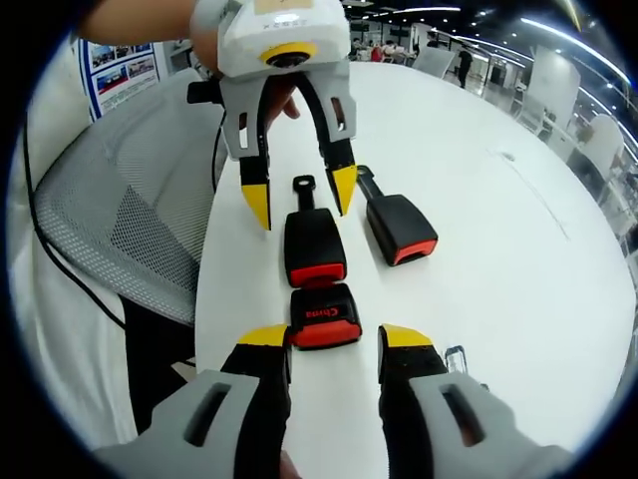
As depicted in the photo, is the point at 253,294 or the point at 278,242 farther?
the point at 278,242

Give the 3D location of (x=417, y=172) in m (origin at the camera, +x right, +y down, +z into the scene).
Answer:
(0.136, -0.098, 0.282)

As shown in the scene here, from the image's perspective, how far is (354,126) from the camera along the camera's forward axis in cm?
14.5

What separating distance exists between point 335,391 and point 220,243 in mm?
188

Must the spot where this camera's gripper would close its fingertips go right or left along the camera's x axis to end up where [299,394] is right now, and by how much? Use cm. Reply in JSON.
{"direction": "left", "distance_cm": 2.4}

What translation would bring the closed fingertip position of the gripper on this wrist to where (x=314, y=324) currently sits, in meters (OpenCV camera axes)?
(-0.012, -0.002, 0.012)

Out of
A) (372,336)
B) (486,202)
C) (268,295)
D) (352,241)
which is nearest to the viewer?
(372,336)

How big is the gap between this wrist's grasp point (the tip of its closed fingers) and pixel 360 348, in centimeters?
4.4

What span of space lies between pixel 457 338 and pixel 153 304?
271 mm

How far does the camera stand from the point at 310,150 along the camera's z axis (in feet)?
1.060

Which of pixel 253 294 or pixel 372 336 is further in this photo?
pixel 253 294

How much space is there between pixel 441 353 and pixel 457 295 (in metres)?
0.061

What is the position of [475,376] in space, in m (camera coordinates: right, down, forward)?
(0.132, 0.123, 0.121)

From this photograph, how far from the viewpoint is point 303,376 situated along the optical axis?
137mm

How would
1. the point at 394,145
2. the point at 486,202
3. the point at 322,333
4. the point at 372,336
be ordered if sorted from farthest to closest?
the point at 394,145
the point at 486,202
the point at 372,336
the point at 322,333

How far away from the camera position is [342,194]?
17.8 centimetres

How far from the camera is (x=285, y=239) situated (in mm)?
187

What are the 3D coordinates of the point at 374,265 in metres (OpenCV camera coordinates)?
(0.047, 0.027, 0.198)

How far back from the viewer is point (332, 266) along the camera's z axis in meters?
0.166

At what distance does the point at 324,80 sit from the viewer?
11.7 cm

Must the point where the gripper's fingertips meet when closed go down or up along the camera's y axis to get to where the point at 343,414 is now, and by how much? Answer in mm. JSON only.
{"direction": "down", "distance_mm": 70}

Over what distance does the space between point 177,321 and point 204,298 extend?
1.50 inches

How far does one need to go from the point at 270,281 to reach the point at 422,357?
150 mm

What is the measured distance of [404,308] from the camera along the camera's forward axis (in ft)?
0.556

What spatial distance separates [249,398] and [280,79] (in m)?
0.189

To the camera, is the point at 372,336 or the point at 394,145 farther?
the point at 394,145

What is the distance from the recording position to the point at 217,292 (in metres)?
0.181
